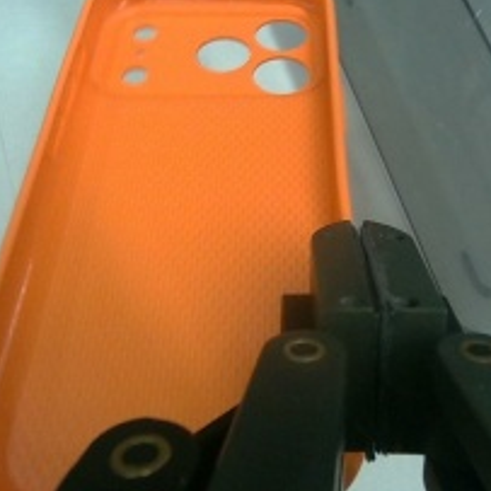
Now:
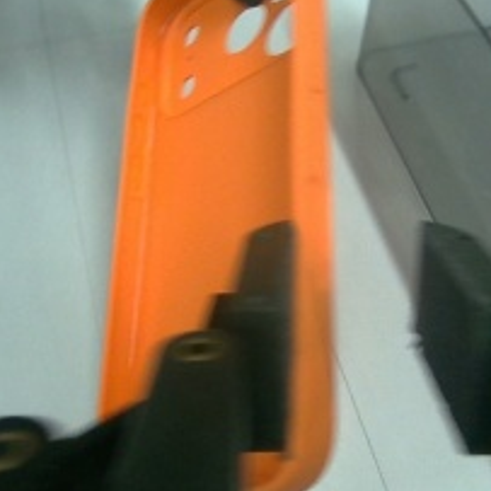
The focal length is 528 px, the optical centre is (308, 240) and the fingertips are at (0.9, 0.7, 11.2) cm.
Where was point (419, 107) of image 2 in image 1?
[364, 16]
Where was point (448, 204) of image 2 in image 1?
[392, 126]
